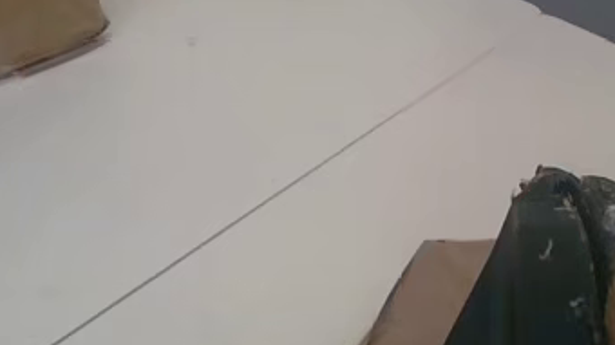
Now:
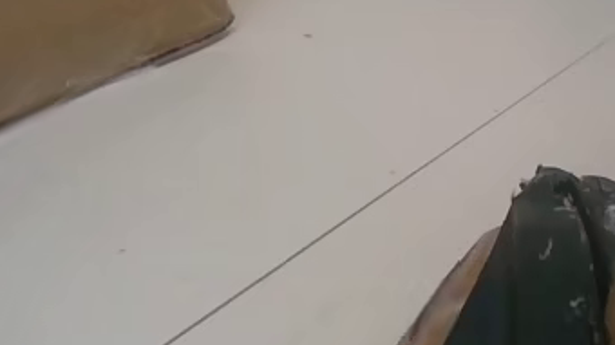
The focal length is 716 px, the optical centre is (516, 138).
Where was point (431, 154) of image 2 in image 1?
[315, 160]
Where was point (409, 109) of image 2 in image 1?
[294, 115]
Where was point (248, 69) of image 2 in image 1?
[124, 77]
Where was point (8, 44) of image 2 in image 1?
out of view
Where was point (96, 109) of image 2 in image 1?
out of view
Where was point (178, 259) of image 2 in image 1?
[41, 274]
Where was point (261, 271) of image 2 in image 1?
[132, 283]
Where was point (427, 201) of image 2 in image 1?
[309, 207]
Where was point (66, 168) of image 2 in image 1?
out of view
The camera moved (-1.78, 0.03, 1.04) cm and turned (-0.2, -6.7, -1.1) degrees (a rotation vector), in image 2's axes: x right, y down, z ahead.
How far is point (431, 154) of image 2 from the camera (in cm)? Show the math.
In image 1: (315, 160)
Lens distortion: small
Corrected for the turn = (315, 160) rotated by (0.2, 6.7, 1.1) degrees = (403, 154)
Disparity in x = 403 - 431 = -28 px
Pixels from centre = 403 - 516 = -113 px
Depth = (focal length * move right - pixels from centre * move ahead) / disparity = (716 * (-1.78) - (-113) * 1.04) / (-28) = (-1274.48 - (-117.52)) / (-28) = -1156.96 / (-28) = 41.3 cm
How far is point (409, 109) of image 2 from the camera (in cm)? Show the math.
In image 1: (294, 115)
Lens distortion: small
Corrected for the turn = (294, 115) rotated by (0.2, 6.7, 1.1) degrees = (383, 110)
Disparity in x = 383 - 409 = -26 px
Pixels from centre = 383 - 516 = -133 px
Depth = (focal length * move right - pixels from centre * move ahead) / disparity = (716 * (-1.78) - (-133) * 1.04) / (-26) = (-1274.48 - (-138.32)) / (-26) = -1136.16 / (-26) = 43.7 cm
